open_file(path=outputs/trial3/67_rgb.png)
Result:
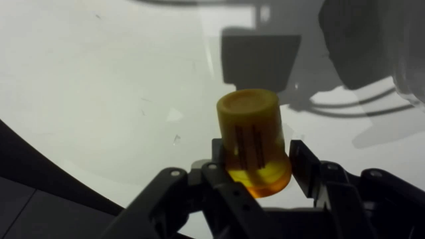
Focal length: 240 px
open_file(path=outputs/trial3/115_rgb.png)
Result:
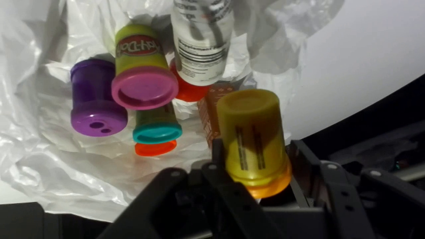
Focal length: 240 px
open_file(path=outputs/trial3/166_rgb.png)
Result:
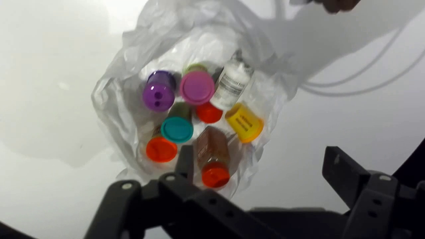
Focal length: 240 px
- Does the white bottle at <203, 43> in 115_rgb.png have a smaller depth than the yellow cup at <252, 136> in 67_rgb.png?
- No
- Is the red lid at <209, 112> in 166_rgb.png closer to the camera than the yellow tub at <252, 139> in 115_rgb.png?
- No
